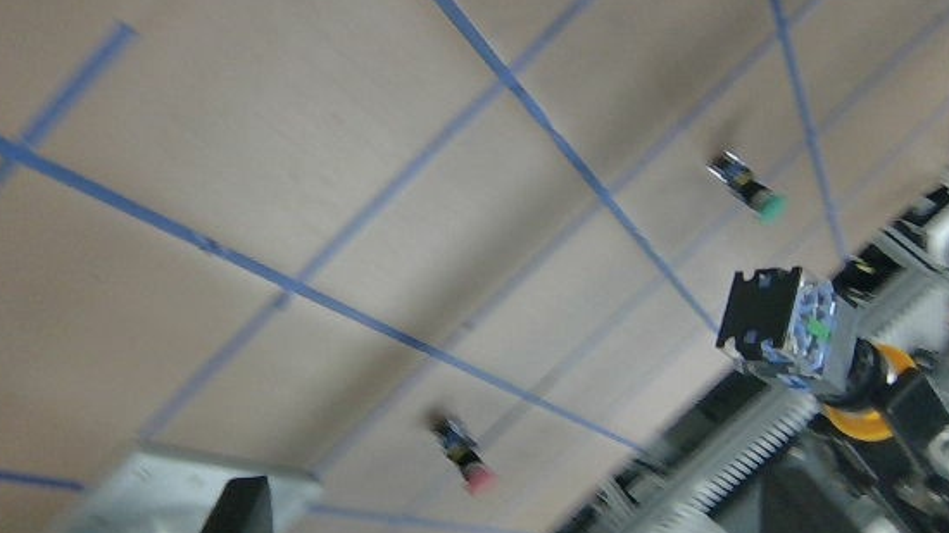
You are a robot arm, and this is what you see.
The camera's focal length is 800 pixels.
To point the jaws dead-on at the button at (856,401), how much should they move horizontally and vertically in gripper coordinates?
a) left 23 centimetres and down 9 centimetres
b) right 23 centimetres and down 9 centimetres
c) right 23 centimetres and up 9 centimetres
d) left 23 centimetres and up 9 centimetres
b
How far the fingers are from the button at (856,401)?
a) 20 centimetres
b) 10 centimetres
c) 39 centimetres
c
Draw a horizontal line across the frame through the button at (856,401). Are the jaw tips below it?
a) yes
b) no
a
